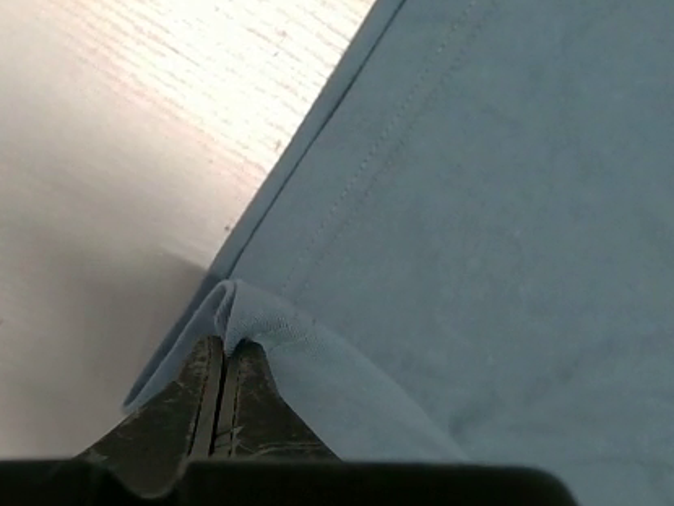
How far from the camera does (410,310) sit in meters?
0.211

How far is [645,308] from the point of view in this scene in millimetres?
232

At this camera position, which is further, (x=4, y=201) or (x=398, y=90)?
(x=398, y=90)

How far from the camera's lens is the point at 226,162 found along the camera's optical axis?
18.9cm

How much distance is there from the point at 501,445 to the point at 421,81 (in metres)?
0.127

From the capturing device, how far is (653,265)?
9.06 inches

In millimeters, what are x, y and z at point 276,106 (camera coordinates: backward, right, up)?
(-190, -18, 43)

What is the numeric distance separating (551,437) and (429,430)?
0.149ft

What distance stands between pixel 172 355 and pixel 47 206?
0.059m

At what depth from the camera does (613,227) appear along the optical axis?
0.224 m

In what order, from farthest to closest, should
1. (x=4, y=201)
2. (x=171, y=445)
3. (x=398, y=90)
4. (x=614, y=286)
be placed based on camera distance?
1. (x=614, y=286)
2. (x=398, y=90)
3. (x=4, y=201)
4. (x=171, y=445)

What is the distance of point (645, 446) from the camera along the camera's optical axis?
0.799 ft

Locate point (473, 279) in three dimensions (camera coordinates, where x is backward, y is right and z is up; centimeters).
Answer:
(-21.5, 4.4, -0.9)

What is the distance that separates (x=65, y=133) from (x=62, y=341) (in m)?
0.062

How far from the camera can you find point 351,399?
211 mm

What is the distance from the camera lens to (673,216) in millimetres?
228

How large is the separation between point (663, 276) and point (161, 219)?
0.170 m

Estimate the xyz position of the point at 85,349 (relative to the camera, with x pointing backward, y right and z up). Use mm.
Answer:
(-187, -77, -30)

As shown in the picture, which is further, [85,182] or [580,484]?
[580,484]

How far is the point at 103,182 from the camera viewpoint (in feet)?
0.593

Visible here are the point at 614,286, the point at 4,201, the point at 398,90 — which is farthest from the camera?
the point at 614,286

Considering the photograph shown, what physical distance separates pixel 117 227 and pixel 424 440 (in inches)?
4.92

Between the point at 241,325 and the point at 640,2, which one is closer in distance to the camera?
the point at 241,325
